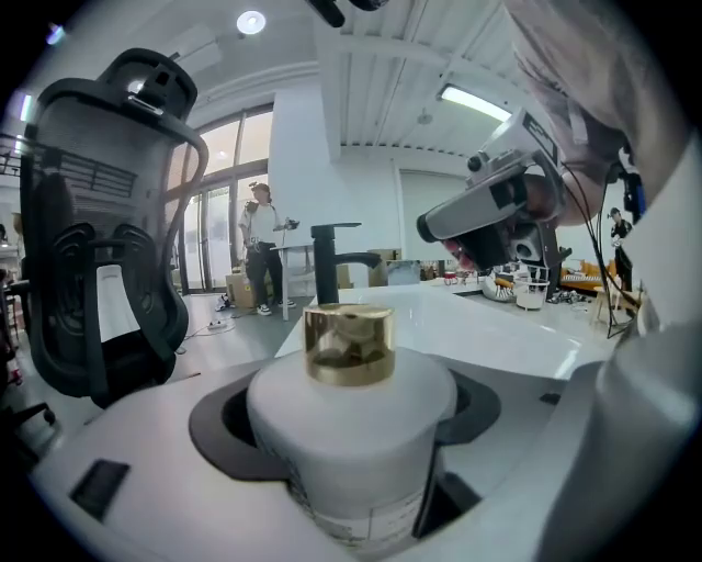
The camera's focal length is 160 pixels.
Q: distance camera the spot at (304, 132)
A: Close to 2.507 m.
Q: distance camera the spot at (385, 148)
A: Close to 2.618 m.
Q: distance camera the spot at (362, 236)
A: Close to 2.866 m.
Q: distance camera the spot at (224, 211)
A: Close to 2.944 m.
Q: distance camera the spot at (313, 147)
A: Close to 2.574 m.
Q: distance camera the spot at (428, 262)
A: Close to 3.092 m.
